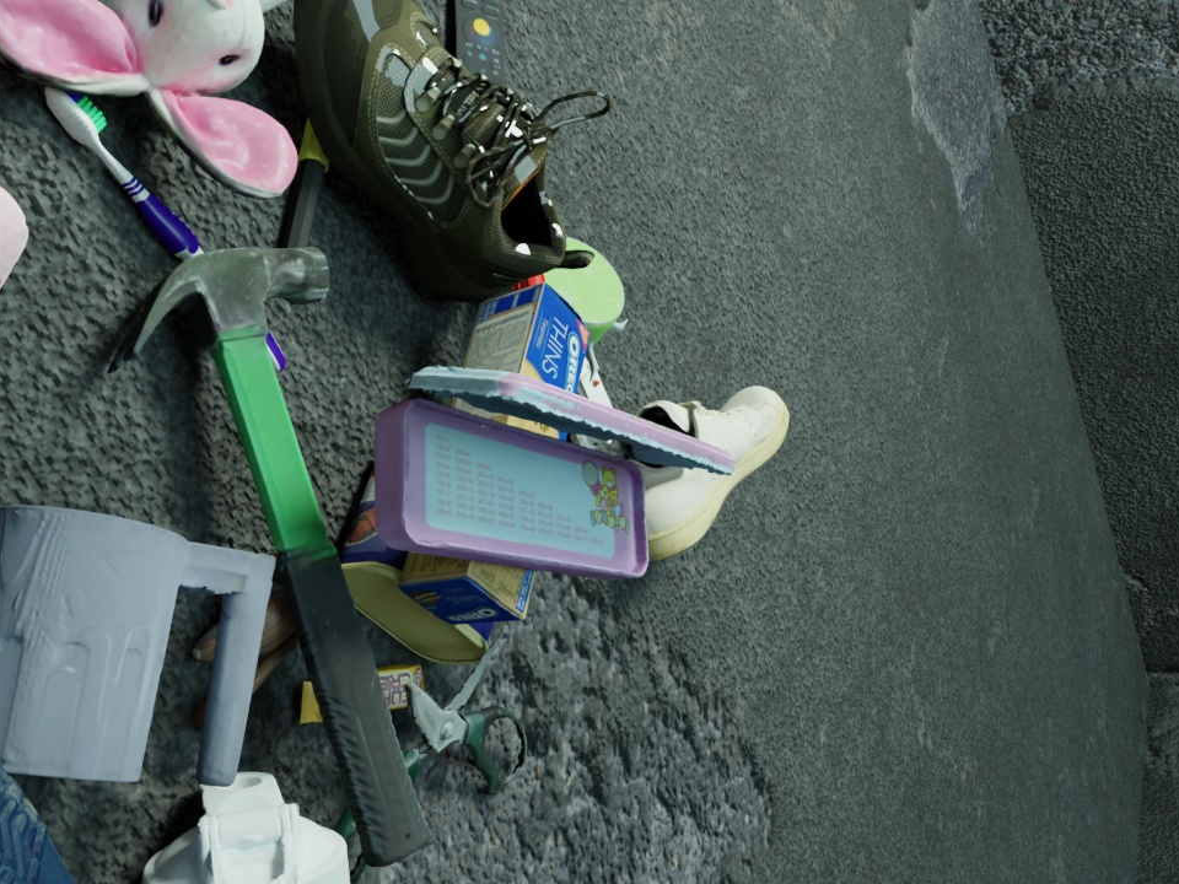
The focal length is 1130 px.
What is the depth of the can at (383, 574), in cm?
68.6
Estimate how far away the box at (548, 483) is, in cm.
58.7
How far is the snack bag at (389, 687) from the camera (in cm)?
65.5
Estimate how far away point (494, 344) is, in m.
0.64
